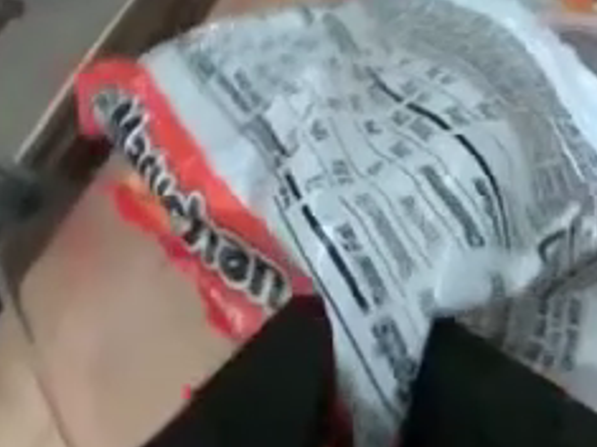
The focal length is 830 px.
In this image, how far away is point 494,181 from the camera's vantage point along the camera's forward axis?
105mm

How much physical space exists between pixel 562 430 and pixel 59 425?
279 mm

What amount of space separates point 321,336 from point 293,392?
1.7 centimetres

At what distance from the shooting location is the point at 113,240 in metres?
0.33

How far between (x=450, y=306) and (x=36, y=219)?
27.2 cm

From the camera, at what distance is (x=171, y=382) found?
0.30m

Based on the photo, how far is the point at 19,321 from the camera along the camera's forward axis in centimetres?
34.2

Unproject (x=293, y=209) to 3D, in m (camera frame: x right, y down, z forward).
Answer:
(-0.001, -0.002, 0.106)

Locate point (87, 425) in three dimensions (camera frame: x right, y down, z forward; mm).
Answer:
(-79, 75, 309)

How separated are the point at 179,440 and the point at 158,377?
23.8 cm

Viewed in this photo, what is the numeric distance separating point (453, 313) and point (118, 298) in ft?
0.79

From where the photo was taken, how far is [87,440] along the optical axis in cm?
30.7

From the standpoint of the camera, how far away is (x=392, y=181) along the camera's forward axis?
10.5 cm

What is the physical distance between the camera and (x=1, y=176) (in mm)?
331

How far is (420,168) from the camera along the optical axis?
106 mm

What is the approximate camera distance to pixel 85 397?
314mm

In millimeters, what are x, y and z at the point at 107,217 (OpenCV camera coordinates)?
(-79, -3, 338)

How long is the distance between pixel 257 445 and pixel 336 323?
3.4 cm
